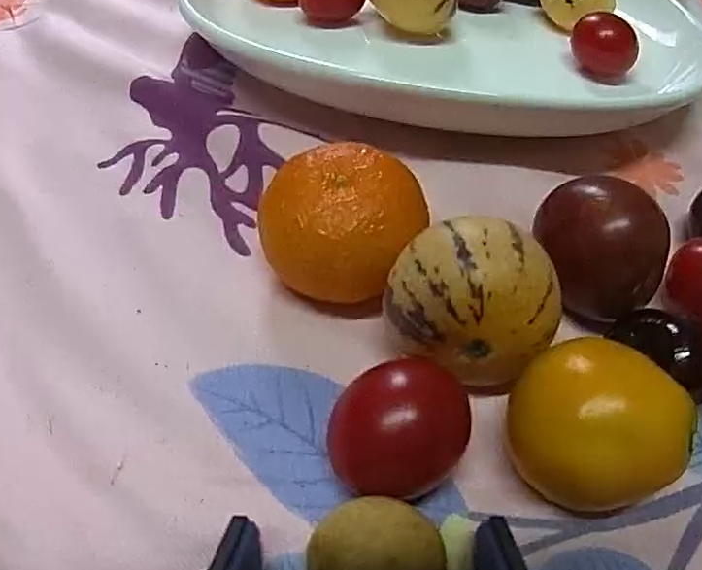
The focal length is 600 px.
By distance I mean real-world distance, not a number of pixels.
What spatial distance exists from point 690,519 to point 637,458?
0.04 m

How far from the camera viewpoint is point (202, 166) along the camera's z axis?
7.95 inches

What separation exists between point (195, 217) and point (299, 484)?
97mm

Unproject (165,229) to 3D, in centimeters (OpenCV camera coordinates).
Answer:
(-5.9, -1.9, 18.5)

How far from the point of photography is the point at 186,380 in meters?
0.15

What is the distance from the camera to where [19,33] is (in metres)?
0.30

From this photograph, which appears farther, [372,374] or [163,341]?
[163,341]

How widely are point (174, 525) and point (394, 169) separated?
104mm

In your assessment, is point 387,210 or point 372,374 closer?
point 372,374

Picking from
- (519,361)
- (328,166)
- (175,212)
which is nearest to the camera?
(519,361)

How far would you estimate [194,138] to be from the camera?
0.21 meters

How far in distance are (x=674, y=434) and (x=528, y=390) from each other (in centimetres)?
3.3

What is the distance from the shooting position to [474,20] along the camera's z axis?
0.28 m

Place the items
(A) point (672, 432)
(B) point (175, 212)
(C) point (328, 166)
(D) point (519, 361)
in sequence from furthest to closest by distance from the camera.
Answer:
(B) point (175, 212) > (C) point (328, 166) > (D) point (519, 361) > (A) point (672, 432)

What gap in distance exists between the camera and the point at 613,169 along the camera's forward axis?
0.678 ft

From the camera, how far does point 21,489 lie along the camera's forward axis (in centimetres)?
12.5

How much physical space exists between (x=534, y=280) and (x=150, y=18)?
0.26 metres

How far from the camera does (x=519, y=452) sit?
11.8 cm

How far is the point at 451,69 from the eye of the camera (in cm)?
24.3

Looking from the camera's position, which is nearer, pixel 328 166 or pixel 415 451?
pixel 415 451

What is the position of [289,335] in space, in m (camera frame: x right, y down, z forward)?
(-0.016, 0.013, 0.158)

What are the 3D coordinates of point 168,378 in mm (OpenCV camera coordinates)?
(-48, 23, 149)

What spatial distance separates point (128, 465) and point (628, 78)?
0.846 feet
